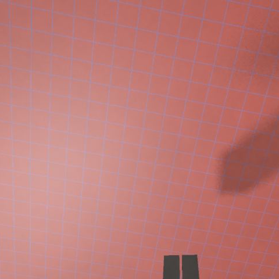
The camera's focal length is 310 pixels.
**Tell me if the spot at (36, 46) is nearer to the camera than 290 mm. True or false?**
true

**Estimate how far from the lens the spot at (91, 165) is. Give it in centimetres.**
15.9 cm

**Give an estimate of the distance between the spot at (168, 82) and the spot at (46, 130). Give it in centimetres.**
6.4 cm

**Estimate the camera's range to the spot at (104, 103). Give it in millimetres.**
145 mm

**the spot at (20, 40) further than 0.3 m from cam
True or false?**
false

